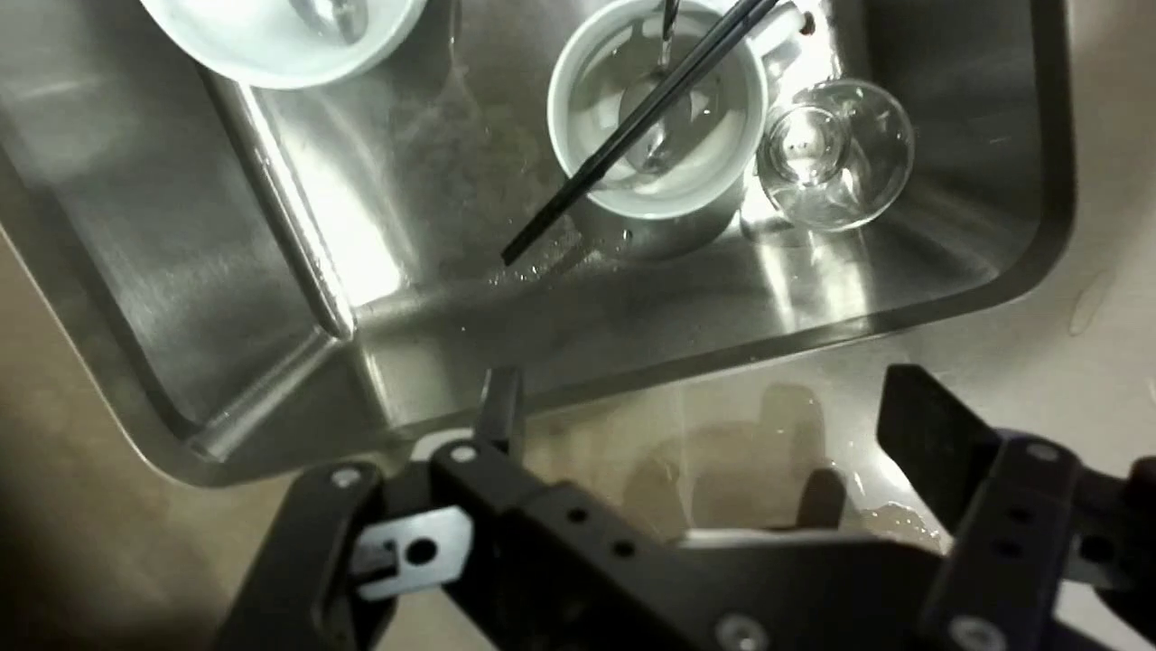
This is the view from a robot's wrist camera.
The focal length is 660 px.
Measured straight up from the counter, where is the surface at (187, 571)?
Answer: Its height is 0 mm.
